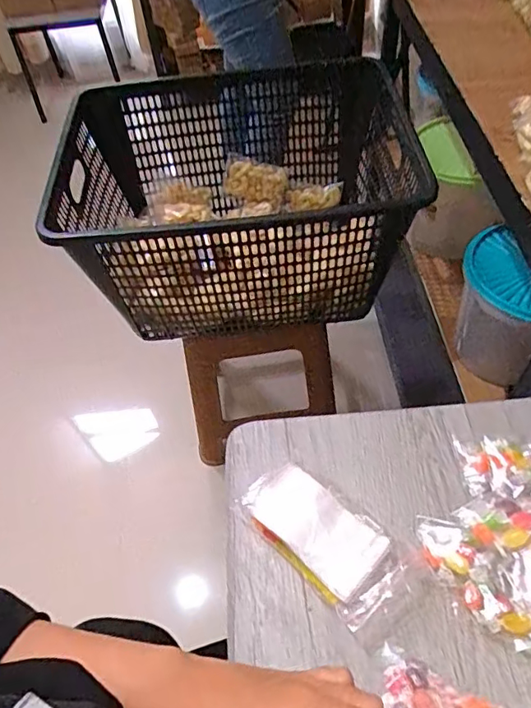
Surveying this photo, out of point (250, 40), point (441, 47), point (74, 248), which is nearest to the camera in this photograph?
point (74, 248)

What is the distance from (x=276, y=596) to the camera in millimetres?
448

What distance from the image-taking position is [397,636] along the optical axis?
0.425 m

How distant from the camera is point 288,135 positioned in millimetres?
1061

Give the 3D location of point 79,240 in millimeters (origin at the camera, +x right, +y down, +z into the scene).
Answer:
(-258, -158, 722)

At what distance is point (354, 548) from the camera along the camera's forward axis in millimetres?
447

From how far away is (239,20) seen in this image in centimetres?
155.9

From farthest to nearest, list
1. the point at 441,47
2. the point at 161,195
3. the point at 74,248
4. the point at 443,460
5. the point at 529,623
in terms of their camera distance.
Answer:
the point at 161,195 → the point at 441,47 → the point at 74,248 → the point at 443,460 → the point at 529,623

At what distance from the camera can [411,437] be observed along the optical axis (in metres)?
0.528

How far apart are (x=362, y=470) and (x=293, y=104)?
30.99 inches

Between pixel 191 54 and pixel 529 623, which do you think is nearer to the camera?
pixel 529 623

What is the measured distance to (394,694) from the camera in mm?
373

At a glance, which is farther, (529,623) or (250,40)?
(250,40)

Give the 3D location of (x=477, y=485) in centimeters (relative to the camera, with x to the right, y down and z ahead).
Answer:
(18.9, 11.7, 46.5)

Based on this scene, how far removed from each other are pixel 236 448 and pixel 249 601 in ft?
0.499

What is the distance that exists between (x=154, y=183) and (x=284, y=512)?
854mm

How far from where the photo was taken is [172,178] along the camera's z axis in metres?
1.106

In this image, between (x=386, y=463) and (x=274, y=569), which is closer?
(x=274, y=569)

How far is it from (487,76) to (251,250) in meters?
0.476

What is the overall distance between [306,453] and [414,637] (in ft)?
0.597

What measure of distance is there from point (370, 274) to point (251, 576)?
55.1 centimetres

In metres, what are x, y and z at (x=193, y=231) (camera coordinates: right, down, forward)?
(-0.101, -0.172, 0.731)

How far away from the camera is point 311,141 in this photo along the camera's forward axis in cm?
107.5
